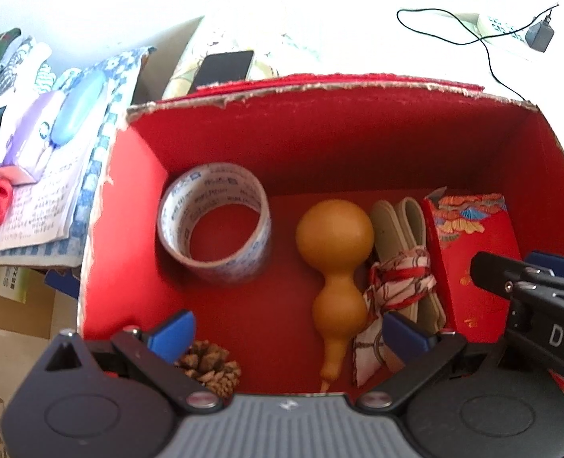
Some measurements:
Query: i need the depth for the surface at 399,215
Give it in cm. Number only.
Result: 20.3
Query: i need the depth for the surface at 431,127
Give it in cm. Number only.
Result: 18.0
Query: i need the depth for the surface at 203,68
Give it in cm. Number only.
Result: 34.6
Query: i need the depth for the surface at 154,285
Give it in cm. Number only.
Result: 18.7
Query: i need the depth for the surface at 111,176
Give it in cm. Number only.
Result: 14.4
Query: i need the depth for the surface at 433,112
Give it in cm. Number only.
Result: 16.7
